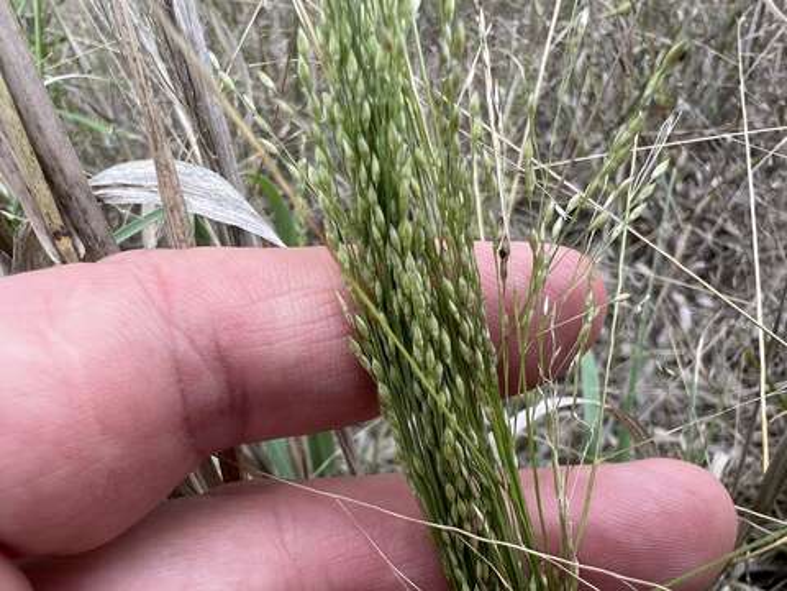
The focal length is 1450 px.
Prompt: What depth does the camera see the pale dried leaf sheath near column 194, row 191 at, in m? Round it. Reply in plain English.
Response: I'd say 0.22 metres.

